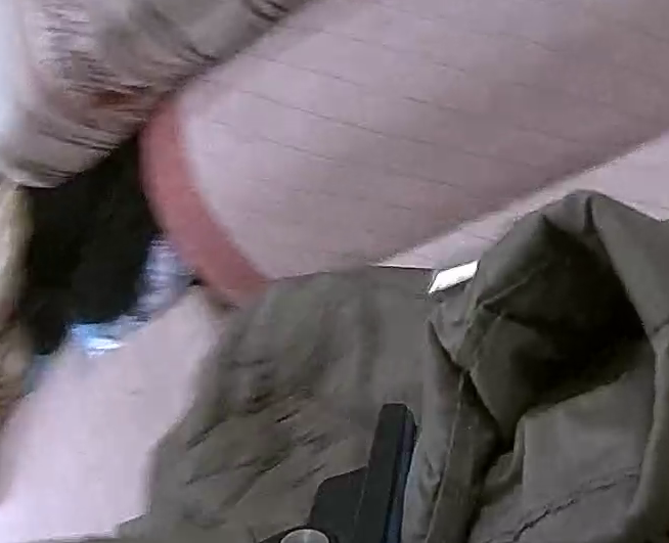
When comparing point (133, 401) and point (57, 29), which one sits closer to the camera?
point (57, 29)

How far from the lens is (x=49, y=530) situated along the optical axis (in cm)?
64.7

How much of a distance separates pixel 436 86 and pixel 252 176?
0.625 ft

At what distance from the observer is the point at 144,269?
2.501ft

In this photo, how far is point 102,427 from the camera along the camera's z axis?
2.250 feet

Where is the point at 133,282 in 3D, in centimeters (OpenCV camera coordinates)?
(-25.4, 1.5, 76.7)

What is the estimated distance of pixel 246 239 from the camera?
1.995 ft

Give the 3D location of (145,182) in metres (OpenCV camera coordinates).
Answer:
(-0.231, -0.105, 0.739)

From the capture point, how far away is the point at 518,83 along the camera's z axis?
1.495 ft

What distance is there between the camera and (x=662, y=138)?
44.3 cm

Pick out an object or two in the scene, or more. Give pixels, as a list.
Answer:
- jacket (629, 375)

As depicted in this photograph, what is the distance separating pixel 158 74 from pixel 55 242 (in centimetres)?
35.6

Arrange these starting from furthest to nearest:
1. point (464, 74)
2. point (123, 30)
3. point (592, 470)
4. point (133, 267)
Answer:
point (133, 267) → point (123, 30) → point (464, 74) → point (592, 470)

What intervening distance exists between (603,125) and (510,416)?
435 millimetres

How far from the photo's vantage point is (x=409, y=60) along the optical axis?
1.581 feet

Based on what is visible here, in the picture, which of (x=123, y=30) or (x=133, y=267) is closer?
(x=123, y=30)

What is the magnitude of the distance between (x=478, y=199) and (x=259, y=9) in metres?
0.262

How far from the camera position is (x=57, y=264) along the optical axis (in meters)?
0.842
